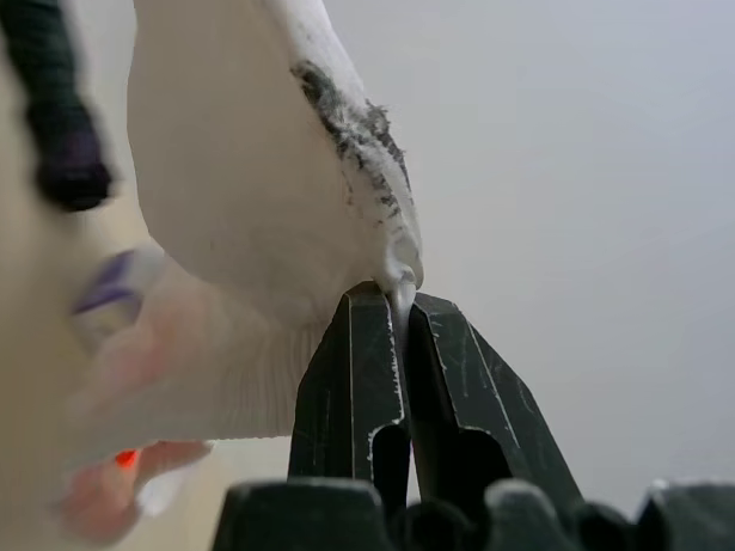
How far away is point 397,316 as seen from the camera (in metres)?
0.077

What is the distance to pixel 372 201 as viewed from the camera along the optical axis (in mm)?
72

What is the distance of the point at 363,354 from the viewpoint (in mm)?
67

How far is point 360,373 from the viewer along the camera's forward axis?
0.064 m

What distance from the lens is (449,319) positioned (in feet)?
0.238

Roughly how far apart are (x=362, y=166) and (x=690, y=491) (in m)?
0.055

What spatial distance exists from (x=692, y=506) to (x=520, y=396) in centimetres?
2.2

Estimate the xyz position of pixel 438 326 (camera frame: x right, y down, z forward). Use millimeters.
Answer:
(11, 8, 71)

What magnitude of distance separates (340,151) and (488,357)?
37 mm

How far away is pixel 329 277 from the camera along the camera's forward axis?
0.096 m

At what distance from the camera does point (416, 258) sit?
7.9 cm

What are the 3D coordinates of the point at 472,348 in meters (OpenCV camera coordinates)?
(0.015, 0.011, 0.069)

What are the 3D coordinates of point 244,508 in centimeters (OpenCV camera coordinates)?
(-1.3, 2.4, 4.8)

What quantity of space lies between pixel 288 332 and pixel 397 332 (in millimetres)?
42

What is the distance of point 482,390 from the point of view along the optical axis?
0.064 metres

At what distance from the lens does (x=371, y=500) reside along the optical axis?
0.051m

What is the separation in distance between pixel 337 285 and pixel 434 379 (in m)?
0.034

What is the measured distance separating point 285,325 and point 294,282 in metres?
0.012
